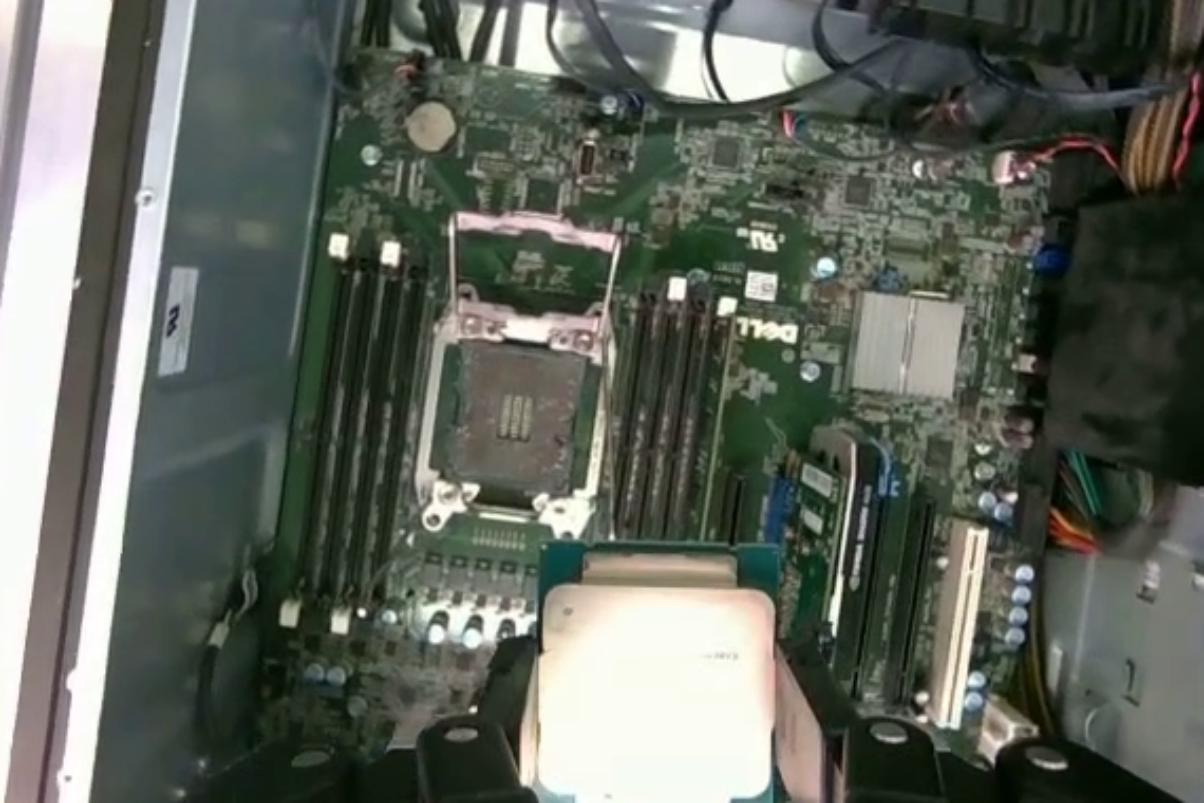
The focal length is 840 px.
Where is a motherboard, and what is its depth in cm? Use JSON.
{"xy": [600, 318], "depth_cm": 34.2}
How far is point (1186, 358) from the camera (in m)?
0.267
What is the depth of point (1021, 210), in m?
0.361
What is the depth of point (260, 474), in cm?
33.1
